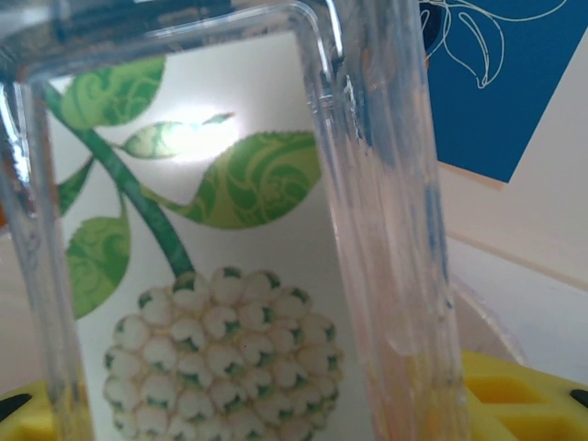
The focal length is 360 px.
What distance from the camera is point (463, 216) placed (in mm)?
592

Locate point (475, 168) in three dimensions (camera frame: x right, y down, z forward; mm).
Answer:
(272, -77, 541)

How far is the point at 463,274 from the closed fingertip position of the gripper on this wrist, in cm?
53.4

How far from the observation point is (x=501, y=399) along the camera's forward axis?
6.3cm

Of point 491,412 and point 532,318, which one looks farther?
point 532,318

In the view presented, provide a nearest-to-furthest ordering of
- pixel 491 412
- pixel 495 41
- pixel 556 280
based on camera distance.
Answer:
pixel 491 412, pixel 495 41, pixel 556 280

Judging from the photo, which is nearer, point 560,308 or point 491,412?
point 491,412

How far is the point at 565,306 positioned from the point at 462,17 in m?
0.424

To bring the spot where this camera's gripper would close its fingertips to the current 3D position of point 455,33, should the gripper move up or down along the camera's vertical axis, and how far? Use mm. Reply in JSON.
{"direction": "up", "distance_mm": 276}

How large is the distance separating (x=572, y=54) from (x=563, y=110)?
2.54 inches

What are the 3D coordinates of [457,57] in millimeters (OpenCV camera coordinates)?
(216, -216, 477)

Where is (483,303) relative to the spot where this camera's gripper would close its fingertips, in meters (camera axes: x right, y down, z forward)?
(0.270, 0.085, 0.422)

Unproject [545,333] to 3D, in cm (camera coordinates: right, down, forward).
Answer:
(33.7, 15.2, 48.1)

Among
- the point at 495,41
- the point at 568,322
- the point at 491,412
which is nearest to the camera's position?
the point at 491,412

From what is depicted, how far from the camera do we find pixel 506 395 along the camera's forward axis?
0.207 ft

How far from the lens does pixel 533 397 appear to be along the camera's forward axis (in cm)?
6.1

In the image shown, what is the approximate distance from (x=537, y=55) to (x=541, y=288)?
0.331 m

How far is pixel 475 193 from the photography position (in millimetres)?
560

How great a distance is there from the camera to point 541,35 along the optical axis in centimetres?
41.7

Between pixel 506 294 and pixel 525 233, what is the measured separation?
100 millimetres

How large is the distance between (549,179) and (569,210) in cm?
5.4

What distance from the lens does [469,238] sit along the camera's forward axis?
606 millimetres

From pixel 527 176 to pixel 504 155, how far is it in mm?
44

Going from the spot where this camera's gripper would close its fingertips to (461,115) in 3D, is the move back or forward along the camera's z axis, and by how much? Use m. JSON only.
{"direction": "forward", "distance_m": 0.418}

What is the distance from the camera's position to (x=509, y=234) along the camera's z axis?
564 millimetres

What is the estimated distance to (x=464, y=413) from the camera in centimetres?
5.8

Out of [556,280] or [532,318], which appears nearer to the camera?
[532,318]
